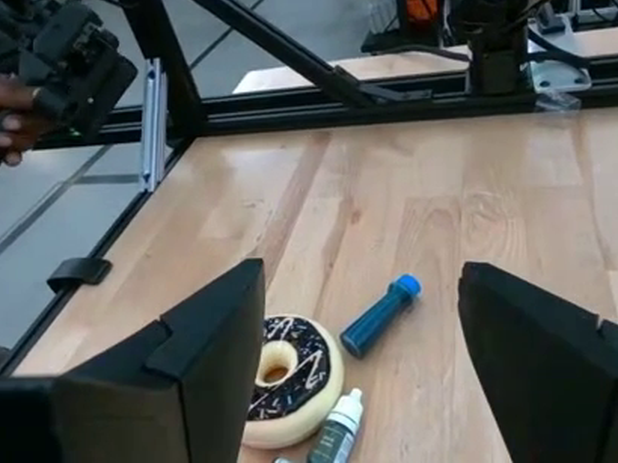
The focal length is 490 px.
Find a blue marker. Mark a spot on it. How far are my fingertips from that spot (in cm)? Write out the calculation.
Where the fingertips would meet: pixel (360, 277), depth ≈ 10.9 cm
Blue marker: pixel (359, 337), depth ≈ 30.1 cm
Forward = object depth - fingertip depth = 30.1 - 10.9 = 19.2 cm
Right of the fingertips ≈ 1.8 cm
Down from the fingertips ≈ 7.0 cm
Total distance = sqrt(forward^2 + right^2 + down^2) = sqrt(19.2^2 + 1.8^2 + 7.0^2) = 20.5 cm
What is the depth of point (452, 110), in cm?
50.2
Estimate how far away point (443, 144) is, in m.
0.474
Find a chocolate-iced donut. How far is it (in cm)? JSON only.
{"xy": [299, 382], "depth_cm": 27.1}
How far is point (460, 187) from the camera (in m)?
0.417
